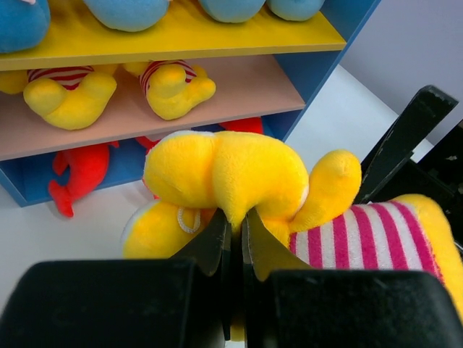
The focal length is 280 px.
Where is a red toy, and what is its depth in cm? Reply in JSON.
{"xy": [87, 162], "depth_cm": 43.9}
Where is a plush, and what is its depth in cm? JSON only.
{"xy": [24, 18], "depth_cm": 22.6}
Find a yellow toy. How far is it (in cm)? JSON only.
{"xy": [174, 86], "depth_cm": 37.0}
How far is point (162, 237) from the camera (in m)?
0.134
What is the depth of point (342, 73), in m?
0.889
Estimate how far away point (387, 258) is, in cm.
12.4
